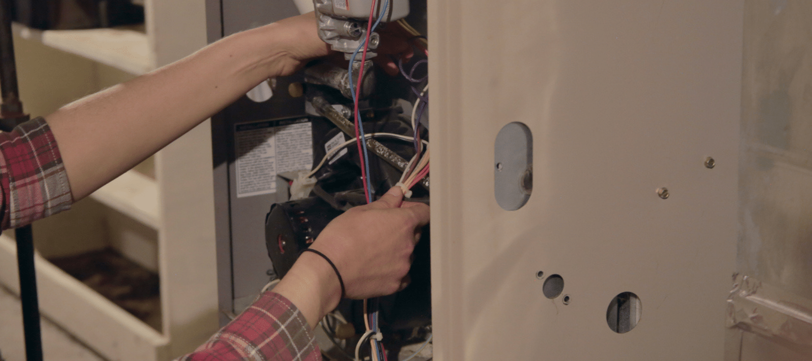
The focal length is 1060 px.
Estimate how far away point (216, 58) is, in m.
1.19
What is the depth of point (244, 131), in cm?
144.2
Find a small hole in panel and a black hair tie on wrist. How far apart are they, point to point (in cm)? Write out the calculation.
Small hole in panel: at (513, 166), depth ≈ 101.1 cm
Black hair tie on wrist: at (334, 269), depth ≈ 105.7 cm
Difference in the image plane ≈ 20.3 cm
Depth difference = 105.7 − 101.1 = 4.6 cm
Straight-line distance = √(difference in the image plane² + depth difference²) = √(20.3² + 4.6²) = 20.8 cm
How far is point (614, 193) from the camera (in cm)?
104.2
